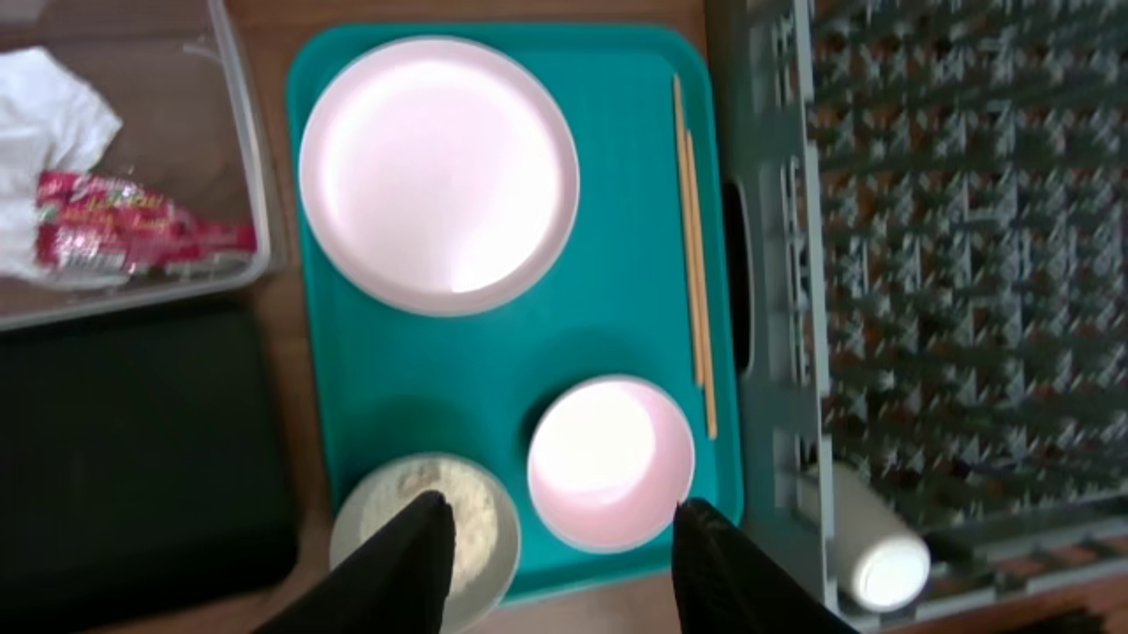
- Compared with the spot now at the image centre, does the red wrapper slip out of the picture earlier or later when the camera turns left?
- Later.
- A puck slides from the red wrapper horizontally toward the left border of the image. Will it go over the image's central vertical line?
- No.
